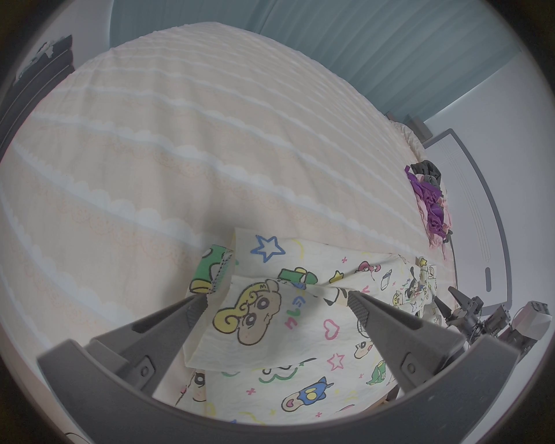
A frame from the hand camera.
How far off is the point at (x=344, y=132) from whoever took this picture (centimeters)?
Its depth is about 30.6 cm.
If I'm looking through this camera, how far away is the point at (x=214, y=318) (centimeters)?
About 7.7 cm.
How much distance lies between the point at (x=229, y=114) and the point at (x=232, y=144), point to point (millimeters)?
Best guess: 60 mm.
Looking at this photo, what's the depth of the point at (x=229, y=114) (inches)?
Roughly 6.7 in.
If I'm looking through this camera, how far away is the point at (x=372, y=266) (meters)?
It's 0.189 m away.
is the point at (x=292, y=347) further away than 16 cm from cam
No.
